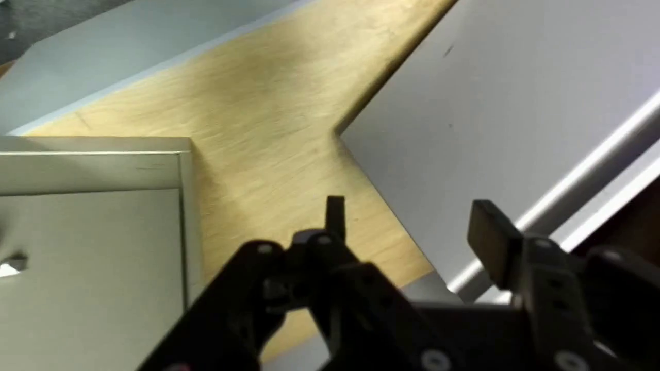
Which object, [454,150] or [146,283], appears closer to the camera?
[146,283]

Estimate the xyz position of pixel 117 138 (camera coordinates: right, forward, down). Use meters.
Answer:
(-0.265, 0.467, -0.060)

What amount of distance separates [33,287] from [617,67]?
1.491 ft

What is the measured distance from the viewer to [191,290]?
29.8cm

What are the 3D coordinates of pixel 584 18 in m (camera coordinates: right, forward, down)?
(0.213, 0.320, -0.143)

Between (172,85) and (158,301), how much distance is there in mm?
278

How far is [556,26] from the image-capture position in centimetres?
33.6

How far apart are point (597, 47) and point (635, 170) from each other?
10.9 cm

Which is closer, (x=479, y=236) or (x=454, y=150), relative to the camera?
(x=479, y=236)

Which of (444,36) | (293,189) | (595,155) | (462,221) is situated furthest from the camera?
(293,189)

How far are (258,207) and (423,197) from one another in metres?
0.33

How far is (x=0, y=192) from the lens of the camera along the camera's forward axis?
36.1 centimetres

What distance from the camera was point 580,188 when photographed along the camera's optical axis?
0.27m

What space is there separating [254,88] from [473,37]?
0.27m

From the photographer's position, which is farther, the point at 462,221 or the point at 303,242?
the point at 462,221

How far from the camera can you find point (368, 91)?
551 mm

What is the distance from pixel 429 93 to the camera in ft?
1.38

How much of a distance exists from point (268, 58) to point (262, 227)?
0.29 m

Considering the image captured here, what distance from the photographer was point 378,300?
3.46 inches

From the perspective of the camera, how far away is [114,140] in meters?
0.46

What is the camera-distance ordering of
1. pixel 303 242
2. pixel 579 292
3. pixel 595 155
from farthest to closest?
1. pixel 595 155
2. pixel 303 242
3. pixel 579 292

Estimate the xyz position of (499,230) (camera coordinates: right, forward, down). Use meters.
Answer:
(0.060, 0.136, 0.016)

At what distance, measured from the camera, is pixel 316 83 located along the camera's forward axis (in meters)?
0.52
